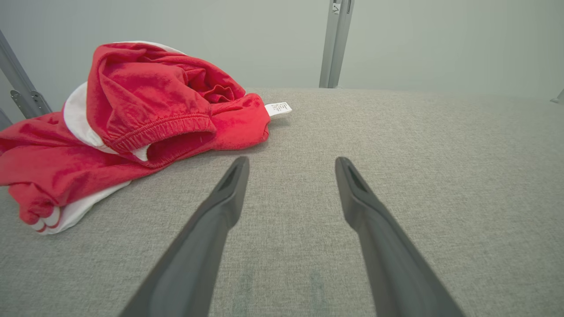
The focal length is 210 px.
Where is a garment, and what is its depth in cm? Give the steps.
Location: (132, 128)
Edge pixels: (95, 50), (150, 174)
Size in pixels = √((150 − 95)² + (174 − 50)²) = 136 px
Real size ≈ 12.0 cm
Distance from the camera = focal length × real size / size in pixels = 210 × 12.0 / 136 = 18.5 cm
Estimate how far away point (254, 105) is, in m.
0.295
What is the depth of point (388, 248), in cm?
6.2
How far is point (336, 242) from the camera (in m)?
0.170
